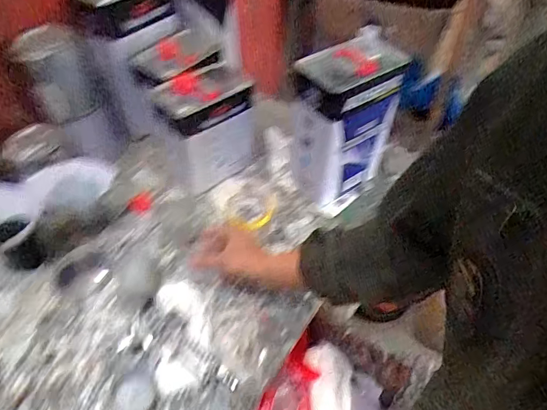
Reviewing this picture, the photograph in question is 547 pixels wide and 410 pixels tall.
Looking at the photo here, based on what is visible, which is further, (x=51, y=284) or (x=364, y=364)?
(x=364, y=364)

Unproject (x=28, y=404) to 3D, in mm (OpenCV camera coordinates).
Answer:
(-323, 263, 558)

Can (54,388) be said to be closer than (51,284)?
Yes

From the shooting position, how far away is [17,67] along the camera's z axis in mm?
720

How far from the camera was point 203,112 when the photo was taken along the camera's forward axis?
0.705 meters

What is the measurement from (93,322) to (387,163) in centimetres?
64.5

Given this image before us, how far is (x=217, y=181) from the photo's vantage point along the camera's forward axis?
0.836m

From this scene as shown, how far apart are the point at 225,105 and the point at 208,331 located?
14.71 inches

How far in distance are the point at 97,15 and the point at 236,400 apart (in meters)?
0.655

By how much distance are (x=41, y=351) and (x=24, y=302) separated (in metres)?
0.098

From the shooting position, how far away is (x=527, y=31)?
1460mm

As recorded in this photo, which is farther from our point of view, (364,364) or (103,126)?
(103,126)

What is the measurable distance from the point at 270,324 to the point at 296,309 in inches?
1.88

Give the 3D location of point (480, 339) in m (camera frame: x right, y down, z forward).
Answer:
(0.150, 0.097, 0.305)

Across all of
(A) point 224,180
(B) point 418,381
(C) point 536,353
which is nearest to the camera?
(C) point 536,353

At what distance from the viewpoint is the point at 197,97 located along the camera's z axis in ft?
2.665

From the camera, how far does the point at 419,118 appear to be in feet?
3.703

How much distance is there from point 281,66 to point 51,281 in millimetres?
623

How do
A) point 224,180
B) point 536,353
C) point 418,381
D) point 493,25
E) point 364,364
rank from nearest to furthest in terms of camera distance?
point 536,353 < point 418,381 < point 364,364 < point 224,180 < point 493,25

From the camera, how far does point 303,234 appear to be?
76.9cm

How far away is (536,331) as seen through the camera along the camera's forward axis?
0.976 ft

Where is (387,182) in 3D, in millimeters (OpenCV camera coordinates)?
(228, -45, 847)

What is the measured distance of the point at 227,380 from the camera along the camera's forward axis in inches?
22.61
